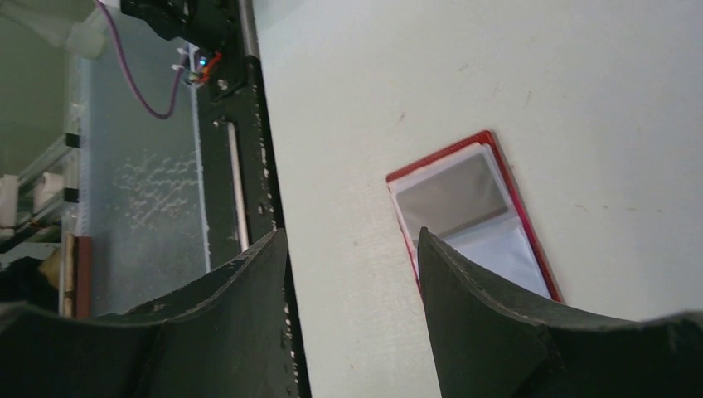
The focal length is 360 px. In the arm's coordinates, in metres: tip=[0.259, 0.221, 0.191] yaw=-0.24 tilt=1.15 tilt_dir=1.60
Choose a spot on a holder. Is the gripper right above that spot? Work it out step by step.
Holder: at (464, 207)
Where the gripper would land: (462, 252)
Error right in the picture: about 0.006 m
Error up in the picture: about 0.037 m
Picture right, in the arm's axes = (cos(yaw), sin(yaw)) = (cos(-0.24), sin(-0.24)) = (0.971, -0.238)
Picture up, in the arm's axes = (-sin(yaw), cos(yaw)) = (0.238, 0.971)
Move = error right * picture right + error up * picture up = 0.006 * (0.971, -0.238) + 0.037 * (0.238, 0.971) = (0.015, 0.034) m
New position = tip + move = (0.259, 0.221) + (0.015, 0.034) = (0.274, 0.255) m
Length of the move = sqrt(0.015^2 + 0.034^2) = 0.037 m
Lined up (within 0.02 m)? 0.037 >= 0.02, so no
